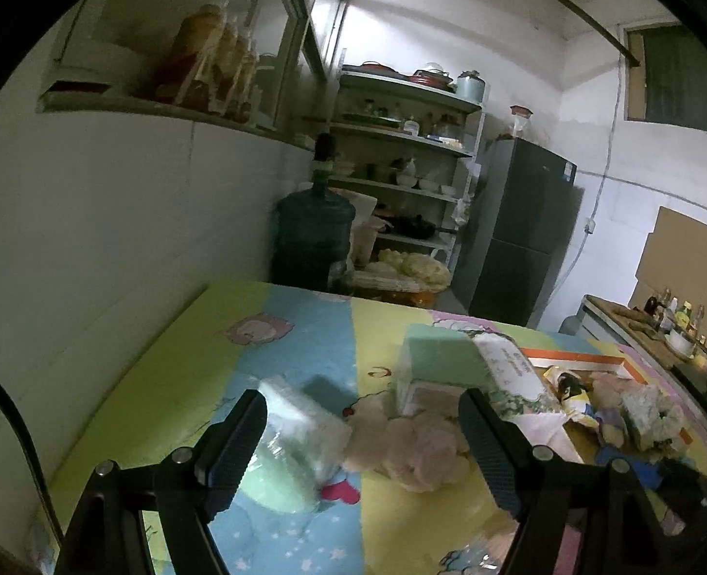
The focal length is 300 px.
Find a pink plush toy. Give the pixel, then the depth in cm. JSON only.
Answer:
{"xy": [412, 447], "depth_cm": 18.8}

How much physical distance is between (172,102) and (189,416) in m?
0.353

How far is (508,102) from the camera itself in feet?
6.211

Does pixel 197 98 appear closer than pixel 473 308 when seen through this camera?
Yes

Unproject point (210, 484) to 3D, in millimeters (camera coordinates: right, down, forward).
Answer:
(-39, 51, 59)

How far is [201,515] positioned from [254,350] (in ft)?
0.926

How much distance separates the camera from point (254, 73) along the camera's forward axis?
44.4 centimetres

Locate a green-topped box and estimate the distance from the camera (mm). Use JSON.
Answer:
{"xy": [441, 362], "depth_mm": 237}

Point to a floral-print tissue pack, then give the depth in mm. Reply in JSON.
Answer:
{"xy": [514, 377], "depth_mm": 239}

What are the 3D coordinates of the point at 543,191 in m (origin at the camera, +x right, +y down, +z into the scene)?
(1.264, -0.677, 1.637)

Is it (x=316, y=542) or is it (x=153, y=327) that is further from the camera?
(x=153, y=327)

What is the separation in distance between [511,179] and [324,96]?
138.7 cm

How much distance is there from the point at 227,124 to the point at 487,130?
2.266 meters

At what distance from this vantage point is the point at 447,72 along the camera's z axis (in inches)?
61.23

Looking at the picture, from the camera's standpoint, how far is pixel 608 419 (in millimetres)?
223

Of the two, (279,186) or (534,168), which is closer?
(279,186)

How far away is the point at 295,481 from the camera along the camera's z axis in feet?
0.477

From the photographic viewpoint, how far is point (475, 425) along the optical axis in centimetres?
9.1

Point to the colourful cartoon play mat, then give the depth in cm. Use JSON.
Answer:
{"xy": [309, 343], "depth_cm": 35.0}

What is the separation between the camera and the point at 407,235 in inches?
79.73

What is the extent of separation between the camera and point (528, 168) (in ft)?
5.187
